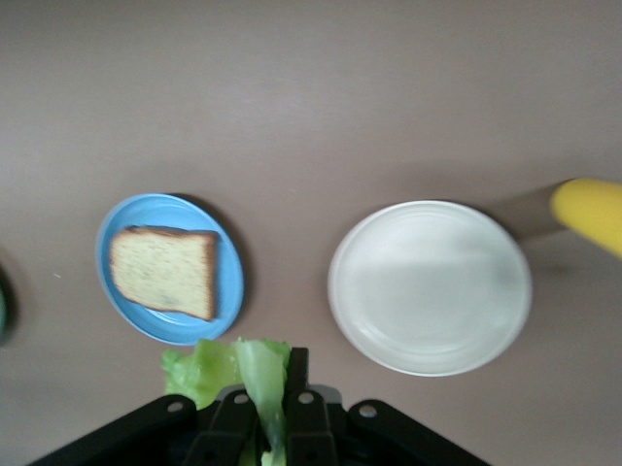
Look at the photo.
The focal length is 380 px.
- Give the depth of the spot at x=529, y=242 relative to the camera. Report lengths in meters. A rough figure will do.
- Approximately 0.38 m.
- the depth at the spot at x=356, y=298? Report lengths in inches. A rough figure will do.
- Approximately 17 in.
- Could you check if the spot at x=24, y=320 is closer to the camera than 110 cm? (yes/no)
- Yes.
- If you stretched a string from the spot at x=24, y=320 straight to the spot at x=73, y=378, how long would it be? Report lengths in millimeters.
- Approximately 115 mm.
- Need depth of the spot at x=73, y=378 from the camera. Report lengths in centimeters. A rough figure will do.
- Approximately 58 cm.
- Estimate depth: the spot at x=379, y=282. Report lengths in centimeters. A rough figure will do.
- Approximately 42 cm.
